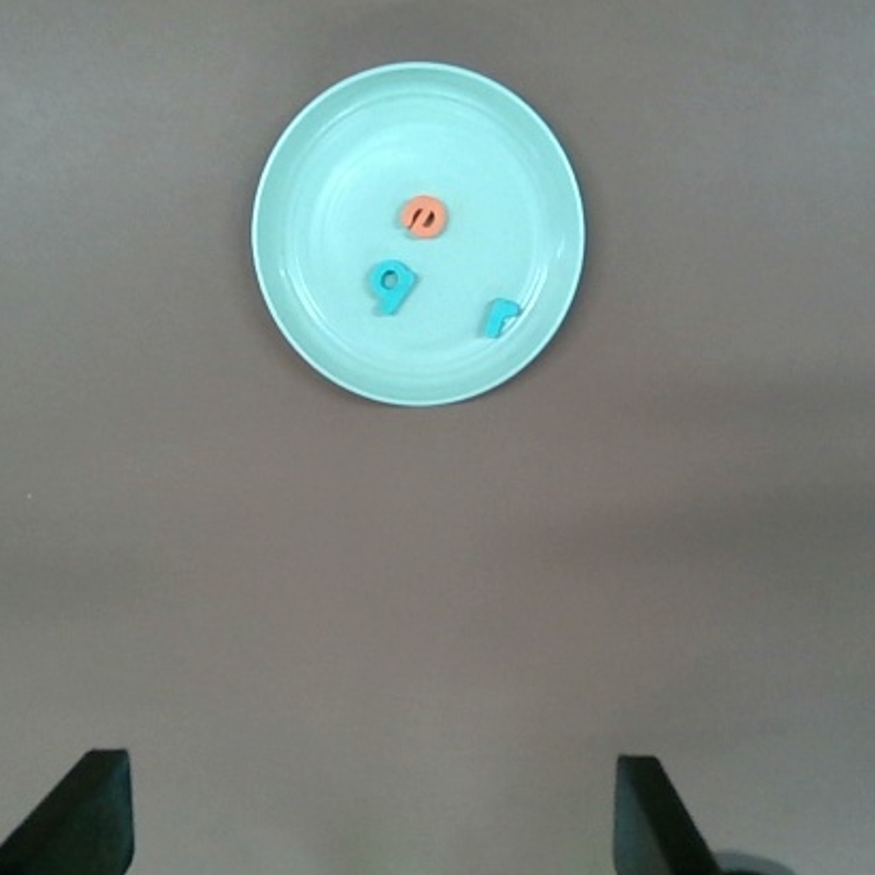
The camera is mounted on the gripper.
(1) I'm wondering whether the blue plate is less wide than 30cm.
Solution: yes
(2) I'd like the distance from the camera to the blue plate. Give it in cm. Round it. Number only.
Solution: 49
